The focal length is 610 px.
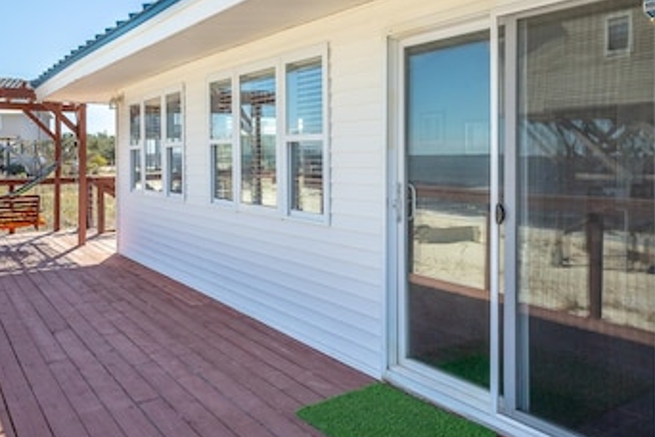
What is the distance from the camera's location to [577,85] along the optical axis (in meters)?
2.33

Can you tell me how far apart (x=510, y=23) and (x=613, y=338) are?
1394 millimetres

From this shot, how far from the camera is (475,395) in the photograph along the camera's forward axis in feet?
9.97

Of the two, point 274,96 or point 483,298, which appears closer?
point 483,298

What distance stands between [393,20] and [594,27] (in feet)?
4.29

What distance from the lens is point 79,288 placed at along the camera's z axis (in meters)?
6.27

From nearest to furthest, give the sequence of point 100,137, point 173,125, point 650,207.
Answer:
1. point 650,207
2. point 173,125
3. point 100,137

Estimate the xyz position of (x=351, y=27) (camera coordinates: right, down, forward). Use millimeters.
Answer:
(152, -1192, 3687)

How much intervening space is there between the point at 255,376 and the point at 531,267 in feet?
6.14

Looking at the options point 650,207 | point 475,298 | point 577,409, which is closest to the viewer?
point 650,207

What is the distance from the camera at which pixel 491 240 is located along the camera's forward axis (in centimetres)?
284

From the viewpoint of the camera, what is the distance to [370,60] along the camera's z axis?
11.6ft

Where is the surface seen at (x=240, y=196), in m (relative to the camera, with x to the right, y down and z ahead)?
(-0.72, -0.20, 5.20)

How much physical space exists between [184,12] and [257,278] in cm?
213

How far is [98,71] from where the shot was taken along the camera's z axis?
6.18m

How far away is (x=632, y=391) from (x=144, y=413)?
2345 mm

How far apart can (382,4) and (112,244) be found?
22.7 feet

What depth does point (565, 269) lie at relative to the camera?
248 cm

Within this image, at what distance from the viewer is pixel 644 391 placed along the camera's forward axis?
2282mm

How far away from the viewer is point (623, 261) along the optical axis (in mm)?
2268

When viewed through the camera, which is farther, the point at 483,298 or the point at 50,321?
the point at 50,321

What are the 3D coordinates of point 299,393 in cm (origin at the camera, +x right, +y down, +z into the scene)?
(-14, 96, 348)

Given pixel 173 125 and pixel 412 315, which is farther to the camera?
pixel 173 125
